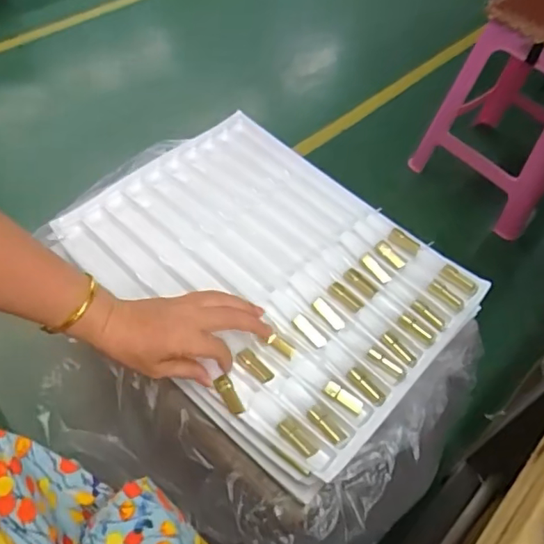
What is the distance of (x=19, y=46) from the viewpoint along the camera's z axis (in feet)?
5.580

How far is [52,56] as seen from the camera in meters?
1.721

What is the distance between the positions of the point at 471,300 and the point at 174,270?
331 mm

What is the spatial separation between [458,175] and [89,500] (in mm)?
1304

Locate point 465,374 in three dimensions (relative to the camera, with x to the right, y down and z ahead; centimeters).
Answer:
(21.5, 11.4, 58.5)

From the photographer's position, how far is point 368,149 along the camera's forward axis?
58.14 inches

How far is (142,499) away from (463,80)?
3.792 ft

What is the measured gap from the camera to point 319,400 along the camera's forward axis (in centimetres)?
49.6

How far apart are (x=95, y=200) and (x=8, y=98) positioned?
4.169 feet

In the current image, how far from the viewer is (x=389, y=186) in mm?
1481

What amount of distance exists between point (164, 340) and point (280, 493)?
0.190 metres

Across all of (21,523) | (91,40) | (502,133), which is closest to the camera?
(21,523)

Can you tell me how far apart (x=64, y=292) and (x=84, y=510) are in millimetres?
156

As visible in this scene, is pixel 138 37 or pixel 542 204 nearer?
pixel 542 204

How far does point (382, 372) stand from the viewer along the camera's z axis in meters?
0.521

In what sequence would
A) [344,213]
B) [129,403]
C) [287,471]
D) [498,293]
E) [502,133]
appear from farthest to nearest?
1. [502,133]
2. [498,293]
3. [344,213]
4. [129,403]
5. [287,471]

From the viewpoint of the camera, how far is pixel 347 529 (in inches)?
19.01

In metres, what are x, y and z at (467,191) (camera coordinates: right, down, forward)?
(0.532, -0.218, 1.427)

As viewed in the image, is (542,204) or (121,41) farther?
(121,41)

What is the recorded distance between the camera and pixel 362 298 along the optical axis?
1.873ft

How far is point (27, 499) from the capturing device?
301 millimetres

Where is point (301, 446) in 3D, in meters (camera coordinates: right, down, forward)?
(0.026, 0.156, 0.471)

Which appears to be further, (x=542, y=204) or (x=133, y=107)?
(x=133, y=107)
